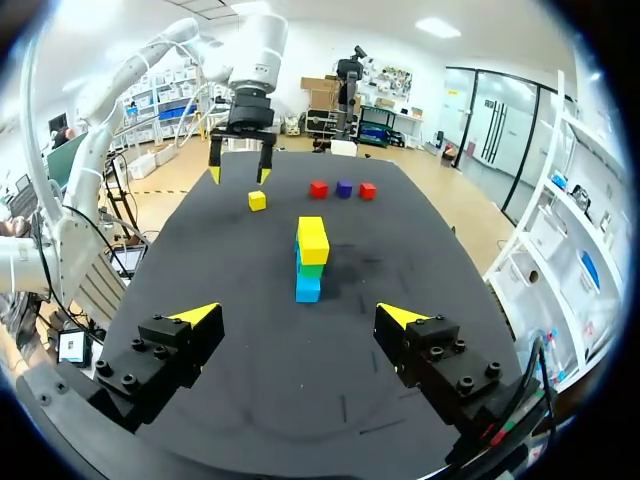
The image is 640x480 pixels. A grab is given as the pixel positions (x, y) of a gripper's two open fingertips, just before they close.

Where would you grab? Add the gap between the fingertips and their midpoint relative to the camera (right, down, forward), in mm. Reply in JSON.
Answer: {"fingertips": [[332, 189], [354, 193]], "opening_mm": 57, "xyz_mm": [94, -105, 525]}

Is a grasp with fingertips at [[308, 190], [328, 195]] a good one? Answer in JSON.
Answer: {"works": true}

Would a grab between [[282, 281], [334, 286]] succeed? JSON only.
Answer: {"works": false, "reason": "misses"}

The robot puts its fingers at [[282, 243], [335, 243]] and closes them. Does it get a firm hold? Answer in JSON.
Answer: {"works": true}

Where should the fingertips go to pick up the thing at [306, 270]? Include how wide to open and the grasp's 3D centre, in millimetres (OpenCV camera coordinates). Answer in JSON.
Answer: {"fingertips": [[291, 252], [331, 254]], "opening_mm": 53, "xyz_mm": [7, 27, 277]}

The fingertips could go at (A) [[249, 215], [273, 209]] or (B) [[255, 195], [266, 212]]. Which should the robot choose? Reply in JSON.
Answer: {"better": "B", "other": "misses"}

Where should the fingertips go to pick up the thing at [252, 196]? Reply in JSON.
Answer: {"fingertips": [[245, 206], [268, 201]]}

